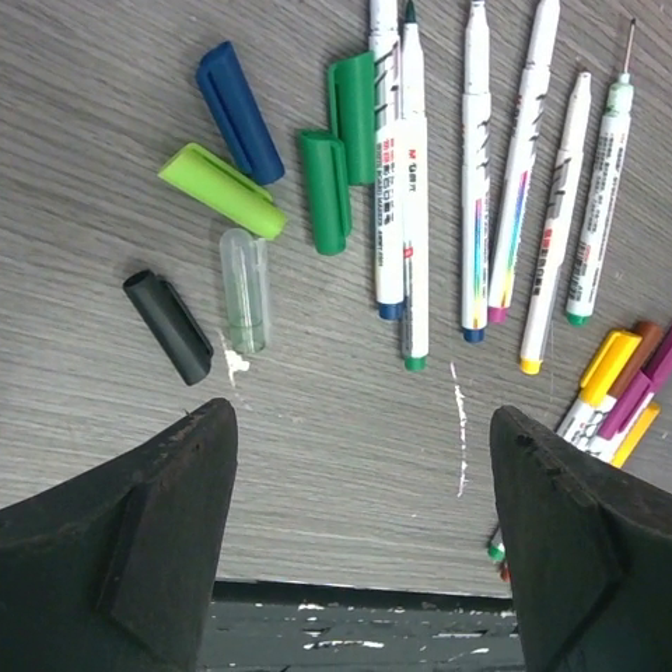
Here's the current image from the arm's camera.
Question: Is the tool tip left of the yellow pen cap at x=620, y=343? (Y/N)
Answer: Y

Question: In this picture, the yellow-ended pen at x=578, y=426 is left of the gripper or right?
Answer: right

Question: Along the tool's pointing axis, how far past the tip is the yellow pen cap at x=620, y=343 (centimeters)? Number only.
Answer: 10.8

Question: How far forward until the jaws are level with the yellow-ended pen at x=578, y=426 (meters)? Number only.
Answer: 0.083

